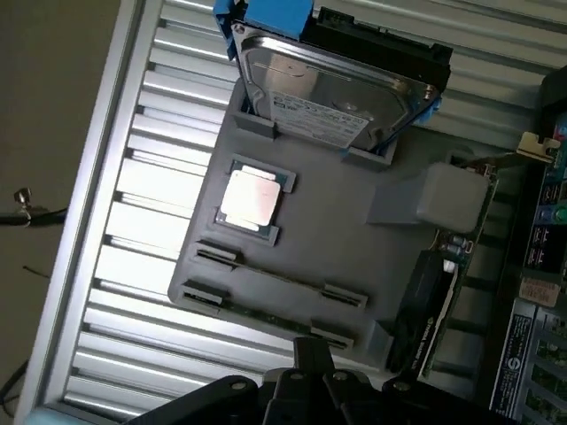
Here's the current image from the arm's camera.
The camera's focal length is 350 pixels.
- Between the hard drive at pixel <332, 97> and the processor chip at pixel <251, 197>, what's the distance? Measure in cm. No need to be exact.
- ~12 cm
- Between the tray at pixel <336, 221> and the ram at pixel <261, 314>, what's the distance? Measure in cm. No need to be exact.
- ~10 cm
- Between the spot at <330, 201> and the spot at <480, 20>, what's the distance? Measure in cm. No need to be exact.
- ~22 cm
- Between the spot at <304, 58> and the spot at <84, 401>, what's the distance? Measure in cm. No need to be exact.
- ~34 cm
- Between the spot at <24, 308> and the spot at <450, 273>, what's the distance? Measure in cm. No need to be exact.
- ~143 cm
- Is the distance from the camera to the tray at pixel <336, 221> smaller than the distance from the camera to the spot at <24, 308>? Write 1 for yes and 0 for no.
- 1
